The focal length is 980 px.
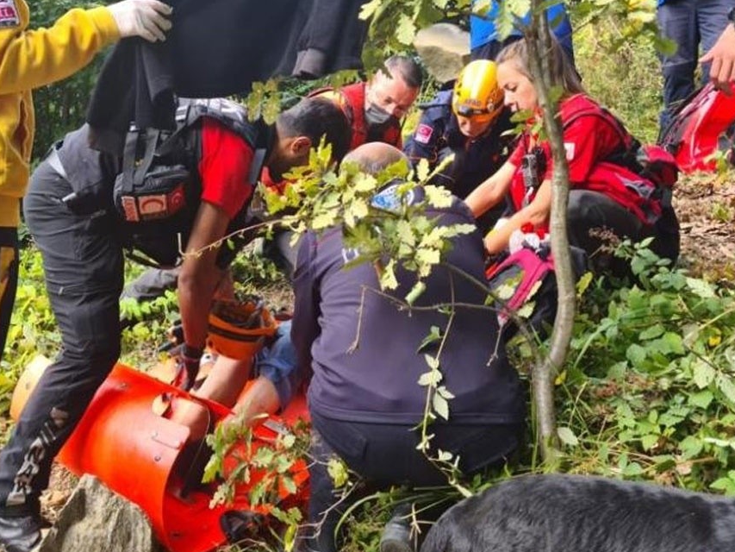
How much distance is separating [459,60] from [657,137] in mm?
2308

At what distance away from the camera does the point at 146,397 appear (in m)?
3.42

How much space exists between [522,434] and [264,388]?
3.93ft

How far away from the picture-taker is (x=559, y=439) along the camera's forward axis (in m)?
2.79

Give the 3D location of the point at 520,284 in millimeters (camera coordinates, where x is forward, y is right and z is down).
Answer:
(3455, 530, 29)

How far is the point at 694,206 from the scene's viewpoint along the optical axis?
228 inches

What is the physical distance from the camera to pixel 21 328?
535 centimetres

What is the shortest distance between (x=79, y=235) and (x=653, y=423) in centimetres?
192

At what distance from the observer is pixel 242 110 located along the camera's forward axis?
3362 millimetres

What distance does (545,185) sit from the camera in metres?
3.84

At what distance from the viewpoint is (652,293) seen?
3.52 m

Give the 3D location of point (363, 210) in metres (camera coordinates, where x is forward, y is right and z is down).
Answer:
(2.45, -0.01, -0.16)

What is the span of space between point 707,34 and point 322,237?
11.1ft

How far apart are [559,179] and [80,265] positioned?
161cm

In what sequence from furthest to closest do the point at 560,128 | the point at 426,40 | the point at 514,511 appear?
the point at 426,40 → the point at 560,128 → the point at 514,511

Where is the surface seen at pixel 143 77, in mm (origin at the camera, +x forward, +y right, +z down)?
(2947, -683, -606)

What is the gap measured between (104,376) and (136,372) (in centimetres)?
20

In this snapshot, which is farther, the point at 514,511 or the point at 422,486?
the point at 422,486

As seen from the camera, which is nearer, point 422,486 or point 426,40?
point 422,486

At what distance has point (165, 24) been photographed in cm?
280

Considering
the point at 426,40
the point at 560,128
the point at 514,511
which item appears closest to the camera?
the point at 514,511

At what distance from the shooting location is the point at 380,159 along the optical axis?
3.23 meters
